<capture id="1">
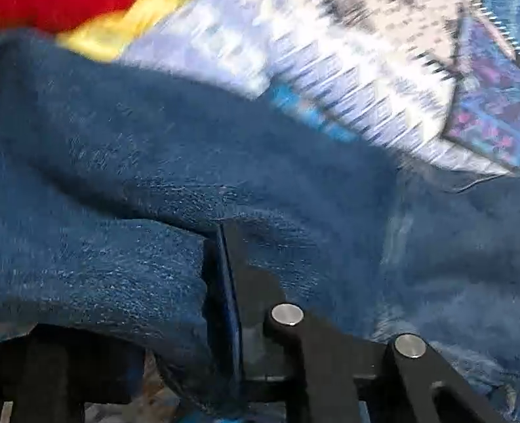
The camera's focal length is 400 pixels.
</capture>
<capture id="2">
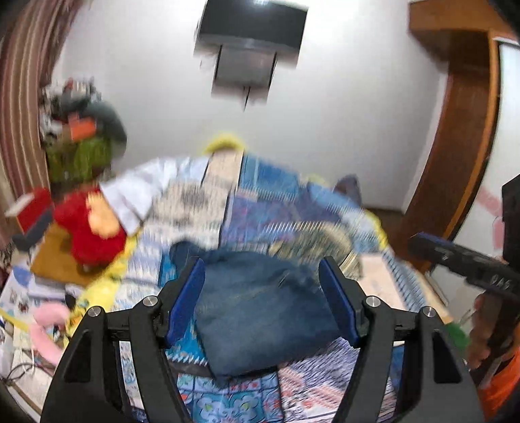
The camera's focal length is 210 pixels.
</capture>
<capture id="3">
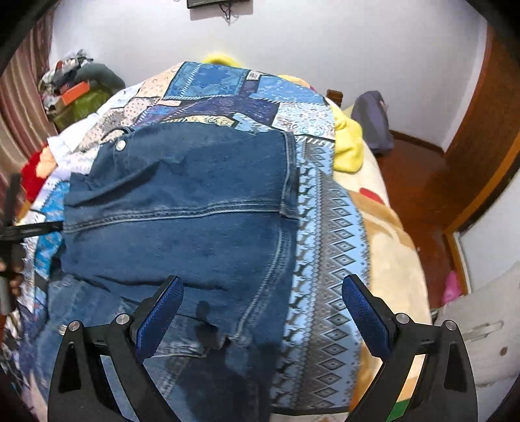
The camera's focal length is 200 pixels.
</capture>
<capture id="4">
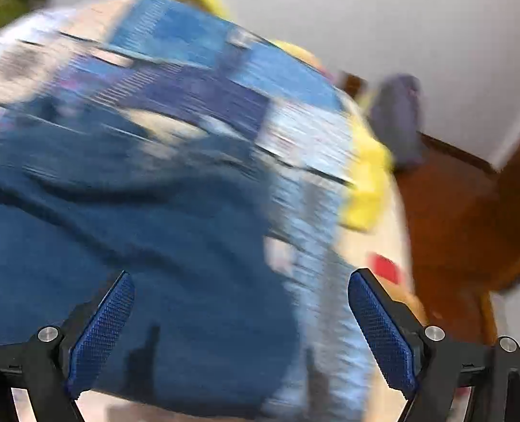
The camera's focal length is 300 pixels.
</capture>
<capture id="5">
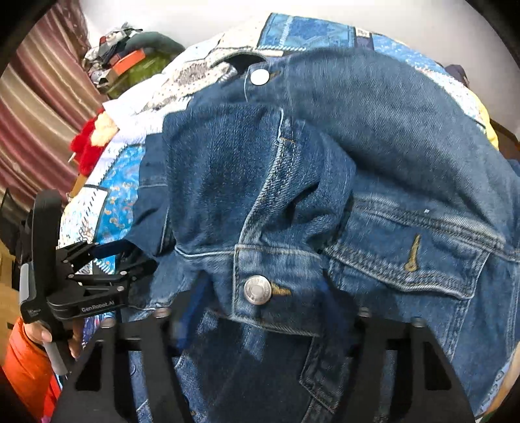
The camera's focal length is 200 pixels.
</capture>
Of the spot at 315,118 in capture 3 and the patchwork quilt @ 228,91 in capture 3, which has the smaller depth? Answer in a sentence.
Comparing how far the spot at 315,118 in capture 3 and the patchwork quilt @ 228,91 in capture 3 are from the camera, the nearer is the spot at 315,118 in capture 3.
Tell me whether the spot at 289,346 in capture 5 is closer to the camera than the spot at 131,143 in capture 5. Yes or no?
yes
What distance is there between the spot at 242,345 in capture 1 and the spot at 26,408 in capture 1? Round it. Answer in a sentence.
The segment joining the spot at 242,345 in capture 1 and the spot at 26,408 in capture 1 has a length of 4 centimeters.
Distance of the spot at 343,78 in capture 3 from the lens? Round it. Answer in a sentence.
The spot at 343,78 in capture 3 lies at roughly 107 centimeters from the camera.
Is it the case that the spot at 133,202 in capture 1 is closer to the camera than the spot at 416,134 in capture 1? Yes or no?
yes
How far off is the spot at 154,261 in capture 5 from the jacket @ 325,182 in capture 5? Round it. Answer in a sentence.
Going straight from the jacket @ 325,182 in capture 5 to the spot at 154,261 in capture 5 covers 20 centimeters.
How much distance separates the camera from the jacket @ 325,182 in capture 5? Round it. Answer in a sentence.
The jacket @ 325,182 in capture 5 appears at a camera distance of 11 centimeters.
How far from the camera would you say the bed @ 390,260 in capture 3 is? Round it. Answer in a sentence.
The depth at the bed @ 390,260 in capture 3 is 19 centimeters.
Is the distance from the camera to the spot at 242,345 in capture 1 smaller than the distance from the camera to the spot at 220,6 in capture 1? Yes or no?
yes
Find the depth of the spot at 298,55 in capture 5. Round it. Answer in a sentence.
The range from the camera to the spot at 298,55 in capture 5 is 12 centimeters.
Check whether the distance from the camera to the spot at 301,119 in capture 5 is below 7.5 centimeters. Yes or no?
no
